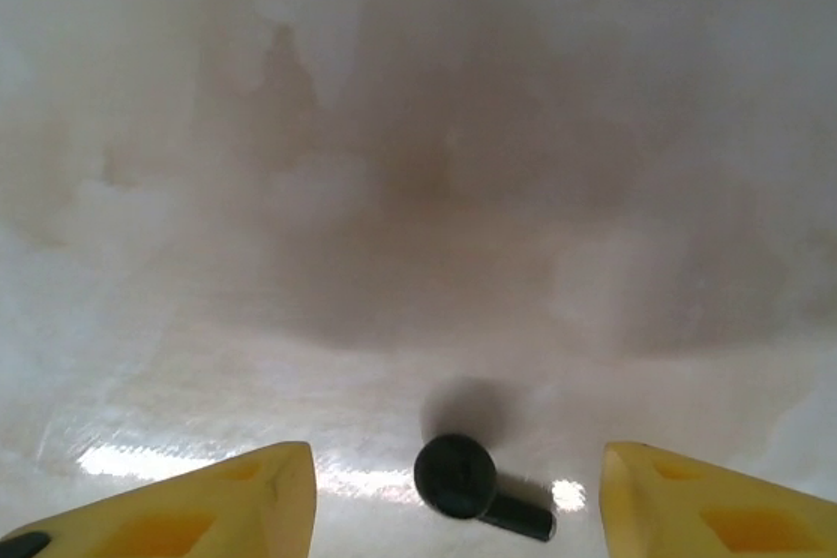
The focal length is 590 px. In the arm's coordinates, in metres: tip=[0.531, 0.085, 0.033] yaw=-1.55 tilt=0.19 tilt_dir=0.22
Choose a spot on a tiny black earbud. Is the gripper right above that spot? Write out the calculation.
Tiny black earbud: pixel (458, 476)
Where the gripper would land: (461, 406)
Error right in the image ≈ 0.000 m
Error up in the image ≈ -0.008 m
Image right, in the arm's axes = (cos(yaw), sin(yaw)) = (cos(-1.55), sin(-1.55)) = (0.021, -1.000)
Image up, in the arm's axes = (-sin(yaw), cos(yaw)) = (1.000, 0.021)
Move = error right × image right + error up × image up = 0.000 × (0.021, -1.000) + (-0.008) × (1.000, 0.021) = (-0.008, 0.000) m
Goal = tip + move = (0.531, 0.085) + (-0.008, 0.000) = (0.523, 0.085) m
Length of the move = √((-0.008)² + 0.000²) = 0.008 m
Lined up (within 0.02 m)? 0.008 < 0.02, so yes
